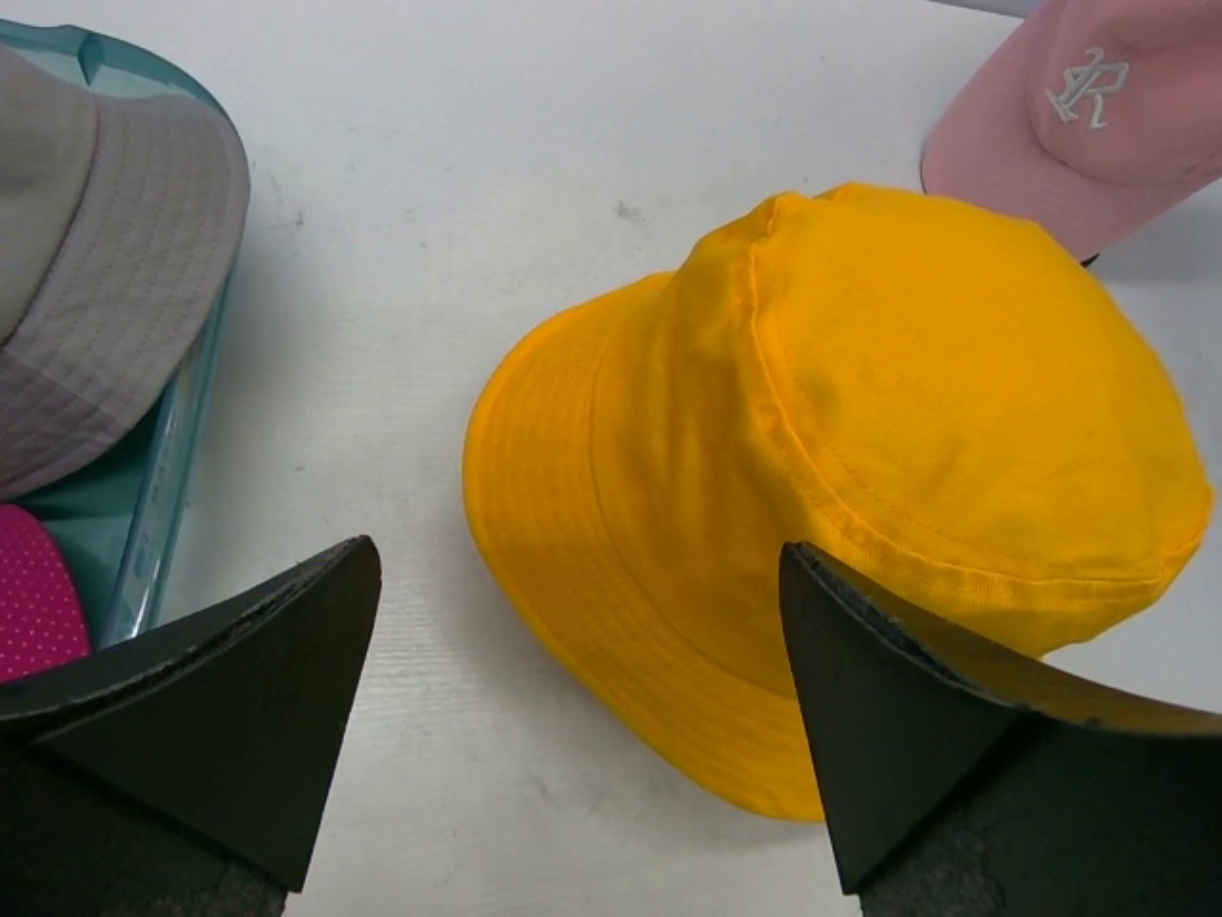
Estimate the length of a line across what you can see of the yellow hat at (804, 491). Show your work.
True span ≈ 20.2 cm
Edges: (554, 653), (1107, 296)
Span in the image = √((1107 - 554)² + (653 - 296)²) = 658 px
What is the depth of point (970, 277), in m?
0.192
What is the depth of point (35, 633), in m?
0.245
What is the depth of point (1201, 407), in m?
0.538
